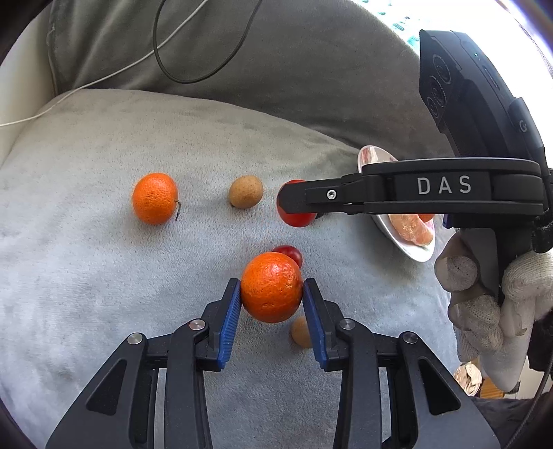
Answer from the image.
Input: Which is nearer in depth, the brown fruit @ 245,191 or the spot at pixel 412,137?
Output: The brown fruit @ 245,191
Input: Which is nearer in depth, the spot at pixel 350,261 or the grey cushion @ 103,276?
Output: The grey cushion @ 103,276
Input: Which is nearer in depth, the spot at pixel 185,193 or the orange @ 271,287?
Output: The orange @ 271,287
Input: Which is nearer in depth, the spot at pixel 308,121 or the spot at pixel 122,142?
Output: The spot at pixel 122,142
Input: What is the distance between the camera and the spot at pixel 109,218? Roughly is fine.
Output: About 13 cm
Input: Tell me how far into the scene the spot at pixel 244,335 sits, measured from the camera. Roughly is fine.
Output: About 14 cm
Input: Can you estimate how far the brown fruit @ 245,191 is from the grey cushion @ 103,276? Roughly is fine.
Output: About 13 cm
